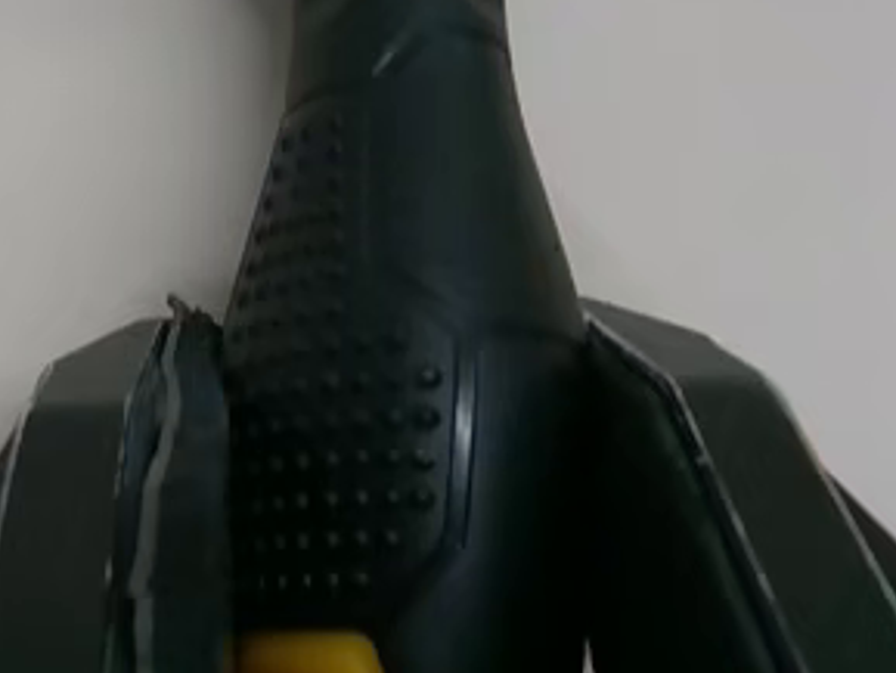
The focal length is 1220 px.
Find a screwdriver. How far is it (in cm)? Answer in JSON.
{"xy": [401, 317], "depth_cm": 7.9}
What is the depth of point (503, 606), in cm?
7.6
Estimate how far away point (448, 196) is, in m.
0.083
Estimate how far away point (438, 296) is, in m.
0.079
